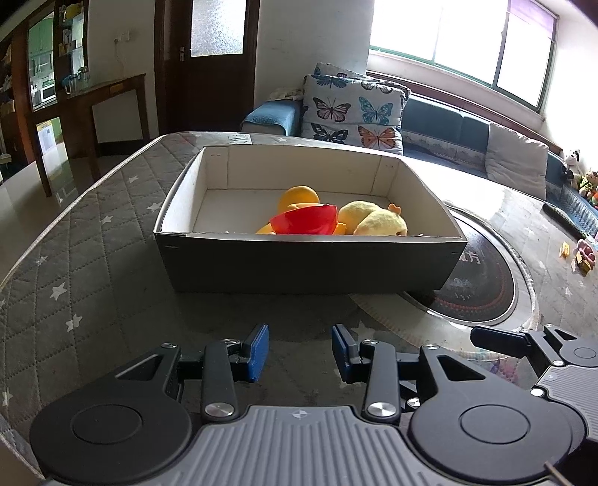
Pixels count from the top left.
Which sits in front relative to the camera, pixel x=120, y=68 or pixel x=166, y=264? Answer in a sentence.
It looks like pixel x=166, y=264 is nearer.
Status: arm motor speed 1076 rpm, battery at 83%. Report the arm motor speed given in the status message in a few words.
1076 rpm
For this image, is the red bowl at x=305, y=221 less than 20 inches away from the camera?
yes
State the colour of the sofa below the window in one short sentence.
The sofa is blue.
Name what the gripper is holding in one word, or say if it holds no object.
Nothing
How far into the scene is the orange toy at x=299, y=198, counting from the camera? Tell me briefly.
About 11.7 inches from the camera.
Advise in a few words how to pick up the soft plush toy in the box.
Squeeze its body gently and lift.
